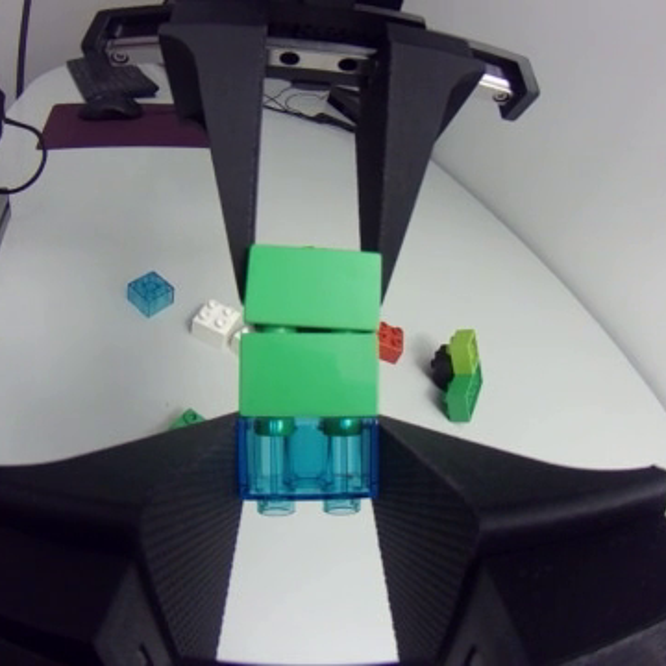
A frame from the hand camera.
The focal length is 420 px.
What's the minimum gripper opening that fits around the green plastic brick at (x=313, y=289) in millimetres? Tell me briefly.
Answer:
Around 18 millimetres across.
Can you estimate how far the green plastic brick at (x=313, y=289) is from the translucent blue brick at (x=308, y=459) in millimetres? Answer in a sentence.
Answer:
I'd say 39 millimetres.
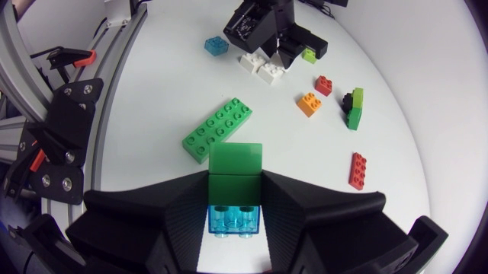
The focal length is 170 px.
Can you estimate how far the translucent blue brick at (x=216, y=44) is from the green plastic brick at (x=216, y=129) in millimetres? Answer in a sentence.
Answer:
I'd say 171 millimetres.
